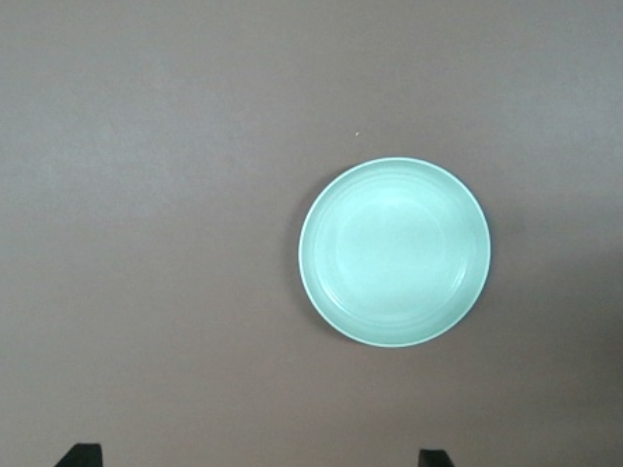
How far are the point at (227,20) and the point at (18,108) from each other, in centimetres?
23 cm

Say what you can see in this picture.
A round, pale mint-green plate sits on a plain grey-brown surface, with two dark gripper tips showing at the bottom edge.

How far does the plate located at (397,254) sit from the point at (463,220), in centimetres?
7 cm

how far away is the point at (321,429) from the point at (156,398)
I need it in centimetres.
18 cm

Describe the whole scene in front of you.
You are looking down at a plain, smooth grey-brown surface with a single pale turquoise plate on it, right of centre. The plate looks empty, and the surface around it is almost bare. The dark tips of your gripper poke in at the bottom of the view.

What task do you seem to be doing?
Perhaps picking up a plate

